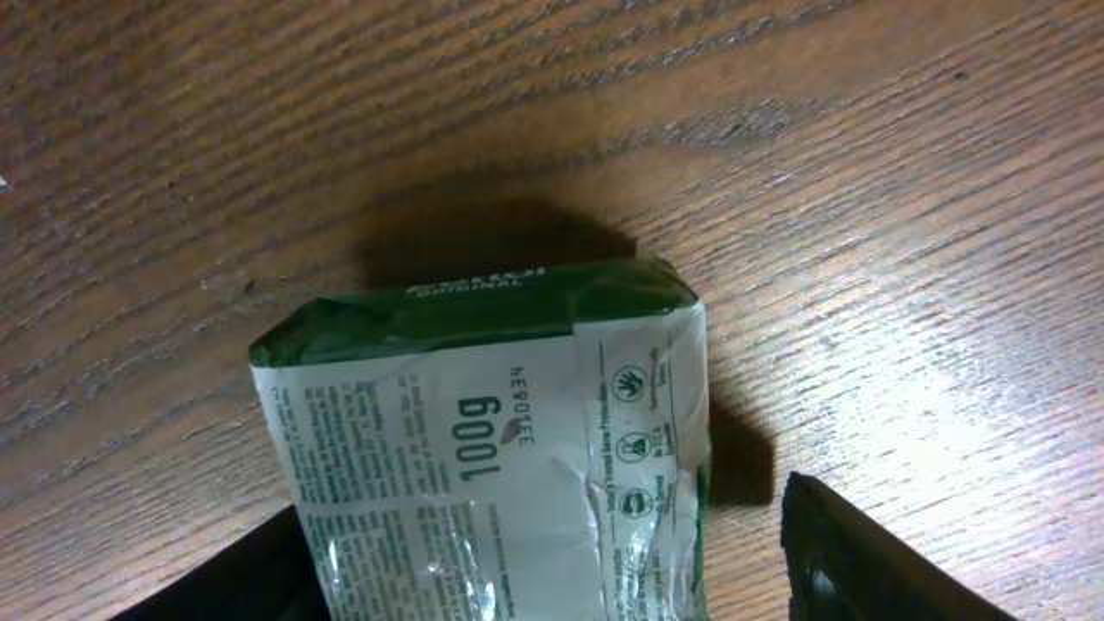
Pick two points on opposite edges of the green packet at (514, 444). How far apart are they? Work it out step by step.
Actual size ≈ 5.2 cm
Edges: (278, 454), (708, 437)
Size in the image = √((708 - 278)² + (454 - 437)²) = 430 px
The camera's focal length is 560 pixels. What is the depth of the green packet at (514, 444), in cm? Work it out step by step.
Depth = focal length · actual size / size in the image = 560 · 5.2 / 430 = 6.8 cm
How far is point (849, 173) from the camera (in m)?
0.09
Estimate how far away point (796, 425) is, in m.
0.10
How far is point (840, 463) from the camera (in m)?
0.10
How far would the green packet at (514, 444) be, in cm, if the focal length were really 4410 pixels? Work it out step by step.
Depth = focal length · actual size / size in the image = 4410 · 5.2 / 430 = 53.3 cm
